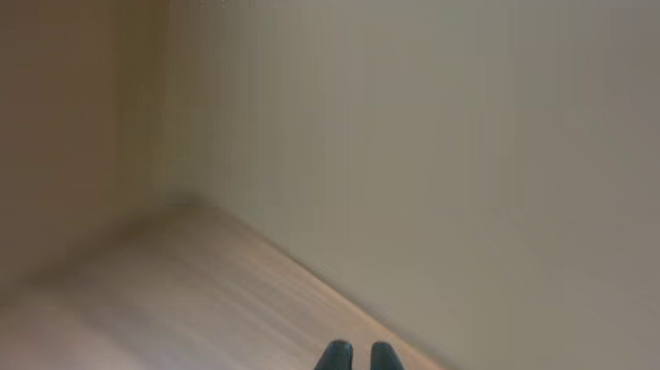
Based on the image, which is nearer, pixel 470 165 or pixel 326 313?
pixel 470 165

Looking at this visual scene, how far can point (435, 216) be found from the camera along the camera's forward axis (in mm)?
655

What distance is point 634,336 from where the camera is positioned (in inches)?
22.34

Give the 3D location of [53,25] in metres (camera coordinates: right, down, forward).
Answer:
(-0.285, -0.165, 0.542)

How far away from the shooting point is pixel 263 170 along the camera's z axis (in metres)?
0.80

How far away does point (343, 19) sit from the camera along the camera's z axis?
1.990 feet

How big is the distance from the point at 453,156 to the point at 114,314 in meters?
0.49

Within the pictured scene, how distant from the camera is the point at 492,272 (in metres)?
0.64

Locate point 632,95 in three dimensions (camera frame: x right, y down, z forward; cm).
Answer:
(29.1, -8.6, 46.4)

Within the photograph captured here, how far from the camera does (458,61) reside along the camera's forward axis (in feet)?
1.80

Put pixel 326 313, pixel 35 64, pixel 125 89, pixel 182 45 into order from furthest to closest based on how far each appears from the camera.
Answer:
pixel 326 313 → pixel 182 45 → pixel 125 89 → pixel 35 64

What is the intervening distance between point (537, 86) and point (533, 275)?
24.0 centimetres

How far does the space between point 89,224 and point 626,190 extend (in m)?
0.68

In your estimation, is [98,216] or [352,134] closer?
[352,134]

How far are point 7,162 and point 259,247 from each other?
387mm

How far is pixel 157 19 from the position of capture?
647mm

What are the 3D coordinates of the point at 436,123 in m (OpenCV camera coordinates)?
(0.128, -0.073, 0.596)

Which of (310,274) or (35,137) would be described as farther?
(310,274)

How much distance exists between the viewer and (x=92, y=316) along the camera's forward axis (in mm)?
688

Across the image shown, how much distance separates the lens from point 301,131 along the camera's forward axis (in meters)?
0.72

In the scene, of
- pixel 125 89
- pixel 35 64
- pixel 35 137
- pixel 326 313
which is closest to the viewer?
pixel 35 64

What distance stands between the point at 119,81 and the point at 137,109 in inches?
2.19

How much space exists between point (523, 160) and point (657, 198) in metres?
0.14
